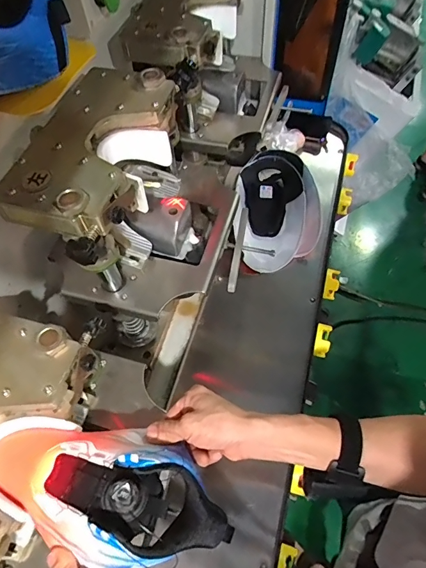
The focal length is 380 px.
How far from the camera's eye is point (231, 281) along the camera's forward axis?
0.583 meters

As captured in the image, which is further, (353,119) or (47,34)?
(353,119)

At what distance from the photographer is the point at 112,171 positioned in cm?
45.5

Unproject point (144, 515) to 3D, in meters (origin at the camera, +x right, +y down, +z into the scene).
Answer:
(-0.066, 0.225, 0.370)

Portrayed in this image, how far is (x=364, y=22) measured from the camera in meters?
1.102

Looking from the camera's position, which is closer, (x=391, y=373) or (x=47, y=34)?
(x=47, y=34)

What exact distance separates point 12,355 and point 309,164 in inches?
31.17

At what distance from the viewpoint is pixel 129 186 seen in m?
0.469

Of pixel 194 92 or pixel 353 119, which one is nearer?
pixel 194 92

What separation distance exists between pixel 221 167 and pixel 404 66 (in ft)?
2.663

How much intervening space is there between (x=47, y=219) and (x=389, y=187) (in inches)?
52.52

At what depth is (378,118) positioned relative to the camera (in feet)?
4.113

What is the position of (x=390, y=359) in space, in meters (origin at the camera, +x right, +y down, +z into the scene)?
(0.729, 0.309, 1.566)

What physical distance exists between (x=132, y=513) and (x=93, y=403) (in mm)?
173

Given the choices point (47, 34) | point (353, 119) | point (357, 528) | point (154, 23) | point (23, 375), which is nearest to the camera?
point (47, 34)

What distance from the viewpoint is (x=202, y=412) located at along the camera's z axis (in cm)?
42.7

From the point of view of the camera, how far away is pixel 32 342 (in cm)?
45.0

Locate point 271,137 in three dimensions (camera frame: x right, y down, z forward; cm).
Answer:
(14.7, -36.6, 95.6)

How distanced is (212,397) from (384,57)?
1339 mm

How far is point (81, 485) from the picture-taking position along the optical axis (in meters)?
0.389

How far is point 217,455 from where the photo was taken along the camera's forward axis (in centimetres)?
44.1

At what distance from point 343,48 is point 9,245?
3.534 feet

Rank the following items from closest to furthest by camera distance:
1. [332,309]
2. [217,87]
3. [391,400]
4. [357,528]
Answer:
1. [357,528]
2. [217,87]
3. [391,400]
4. [332,309]
